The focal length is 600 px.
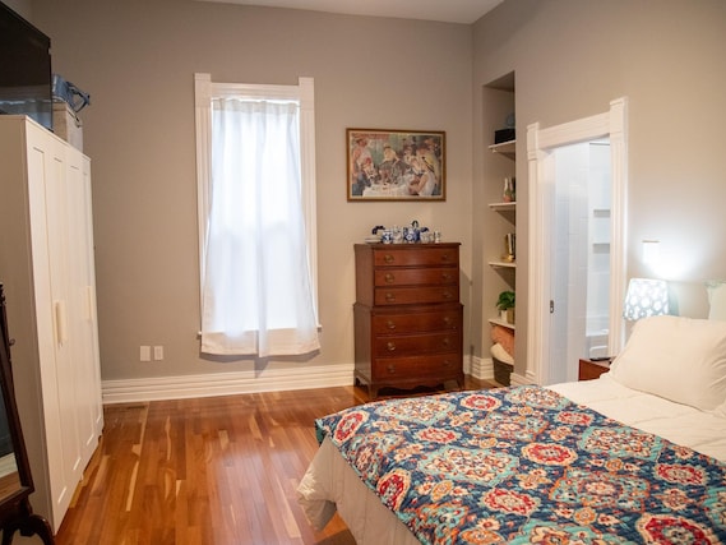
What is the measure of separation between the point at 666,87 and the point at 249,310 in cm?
338

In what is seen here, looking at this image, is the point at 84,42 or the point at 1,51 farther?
the point at 84,42

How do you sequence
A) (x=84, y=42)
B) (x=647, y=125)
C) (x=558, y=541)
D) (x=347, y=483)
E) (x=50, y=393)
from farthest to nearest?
(x=84, y=42) → (x=647, y=125) → (x=50, y=393) → (x=347, y=483) → (x=558, y=541)

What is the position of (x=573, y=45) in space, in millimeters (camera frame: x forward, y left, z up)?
(3951, -1397, 1507)

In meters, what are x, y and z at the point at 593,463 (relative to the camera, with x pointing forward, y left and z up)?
(1.88, -0.73, -0.60)

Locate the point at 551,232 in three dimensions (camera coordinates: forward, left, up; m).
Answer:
(4.43, -1.41, 0.29)

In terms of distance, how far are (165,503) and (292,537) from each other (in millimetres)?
763

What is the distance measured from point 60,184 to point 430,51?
3.40 meters

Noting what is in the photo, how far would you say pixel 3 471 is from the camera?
7.57ft

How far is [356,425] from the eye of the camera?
2.31 meters

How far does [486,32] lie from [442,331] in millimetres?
2576

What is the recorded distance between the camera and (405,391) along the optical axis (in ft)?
16.1

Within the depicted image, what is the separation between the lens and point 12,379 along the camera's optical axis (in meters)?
2.37

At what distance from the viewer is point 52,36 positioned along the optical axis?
4509 mm

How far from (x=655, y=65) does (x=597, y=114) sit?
1.68 ft

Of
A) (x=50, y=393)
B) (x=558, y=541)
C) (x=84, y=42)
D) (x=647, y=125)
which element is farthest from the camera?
(x=84, y=42)

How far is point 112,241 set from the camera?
15.4ft

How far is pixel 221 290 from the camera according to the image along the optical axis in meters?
4.88

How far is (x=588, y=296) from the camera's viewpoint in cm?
508

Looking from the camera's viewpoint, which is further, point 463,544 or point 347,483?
point 347,483

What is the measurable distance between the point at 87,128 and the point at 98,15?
850mm

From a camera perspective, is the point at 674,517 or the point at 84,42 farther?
the point at 84,42

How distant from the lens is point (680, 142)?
3.12m
